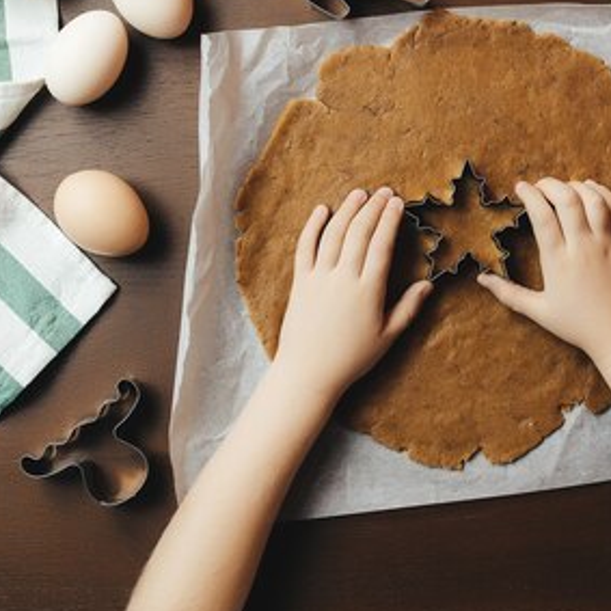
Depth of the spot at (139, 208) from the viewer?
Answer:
Around 31.6in.
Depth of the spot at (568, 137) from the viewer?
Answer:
Around 33.6in.
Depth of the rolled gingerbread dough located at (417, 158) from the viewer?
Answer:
Around 33.3in.
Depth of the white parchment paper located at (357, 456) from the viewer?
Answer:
Around 32.2in.
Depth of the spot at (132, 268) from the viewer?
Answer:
Around 32.1in.
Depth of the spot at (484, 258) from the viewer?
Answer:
Around 32.9in.
